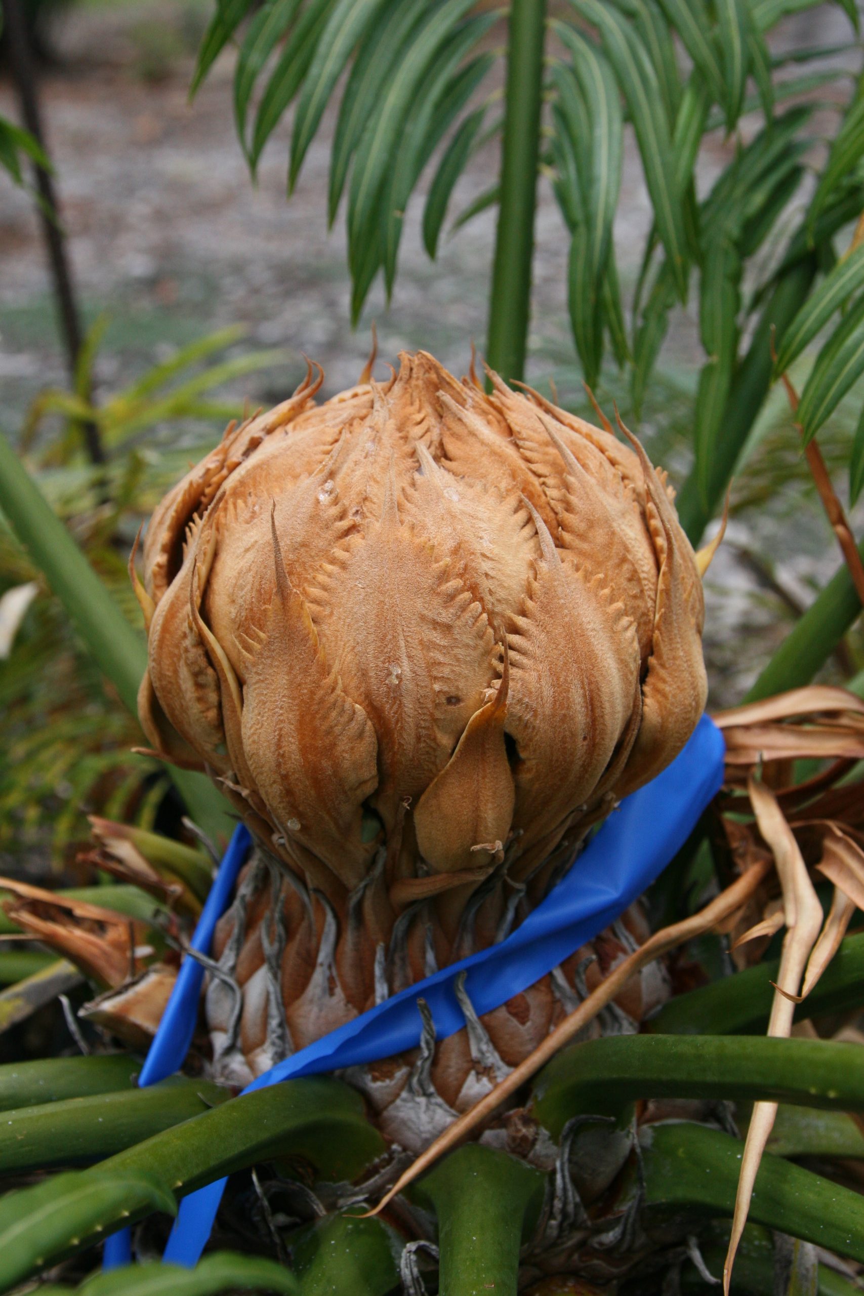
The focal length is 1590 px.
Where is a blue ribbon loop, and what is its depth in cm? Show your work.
Pixel: (483, 970)
Edges: (110, 1239), (722, 778)
Apparent size = √((722 - 110)² + (1239 - 778)²) = 766 px
Actual size ≈ 32.3 cm
Depth = focal length · actual size / apparent size = 1590 · 32.3 / 766 = 67.0 cm
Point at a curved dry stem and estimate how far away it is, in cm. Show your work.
Pixel: (586, 1016)
Edges: (372, 1211), (765, 861)
Apparent size = √((765 - 372)² + (1211 - 861)²) = 526 px
Actual size ≈ 21.4 cm
Depth = focal length · actual size / apparent size = 1590 · 21.4 / 526 = 64.7 cm
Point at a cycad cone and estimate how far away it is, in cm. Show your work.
Pixel: (412, 696)
Edges: (386, 1130), (451, 378)
Apparent size = √((451 - 386)² + (1130 - 378)²) = 755 px
Actual size ≈ 29.4 cm
Depth = focal length · actual size / apparent size = 1590 · 29.4 / 755 = 61.9 cm
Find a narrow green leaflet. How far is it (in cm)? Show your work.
Pixel: (592, 190)
Edges: (589, 44), (592, 384)
Apparent size = √((592 - 589)² + (384 - 44)²) = 340 px
Actual size ≈ 19.0 cm
Depth = focal length · actual size / apparent size = 1590 · 19.0 / 340 = 88.9 cm
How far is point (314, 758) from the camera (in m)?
0.592
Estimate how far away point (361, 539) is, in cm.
59.7
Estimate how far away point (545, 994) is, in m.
0.682
